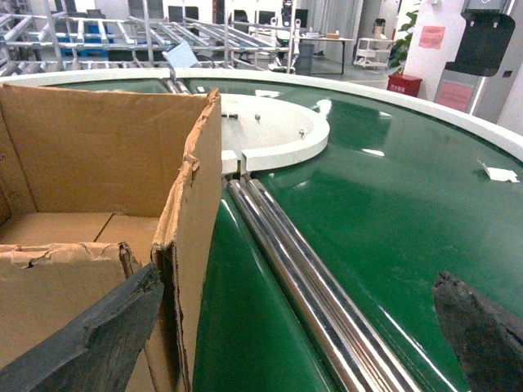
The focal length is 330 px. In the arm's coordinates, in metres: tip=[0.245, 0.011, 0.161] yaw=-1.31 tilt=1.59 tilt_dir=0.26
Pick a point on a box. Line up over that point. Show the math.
Box: pixel (106, 171)
Going straight down, the gripper lands: below the picture
Gap right in the picture ~ -0.234 m
Gap up in the picture ~ 0.344 m
Picture right, in the arm's axes = (cos(yaw), sin(yaw)) = (cos(-1.31), sin(-1.31)) = (0.258, -0.966)
Picture up, in the arm's axes = (-sin(yaw), cos(yaw)) = (0.966, 0.258)
Move = gap right * picture right + gap up * picture up = -0.234 * (0.258, -0.966) + 0.344 * (0.966, 0.258) = (0.272, 0.315) m
Goal = tip + move = (0.245, 0.011) + (0.272, 0.315) = (0.517, 0.326) m
Length of the move = sqrt(0.272**2 + 0.315**2) = 0.416 m
Lined up before moving (within 0.02 m)? 0.416 >= 0.02, so no
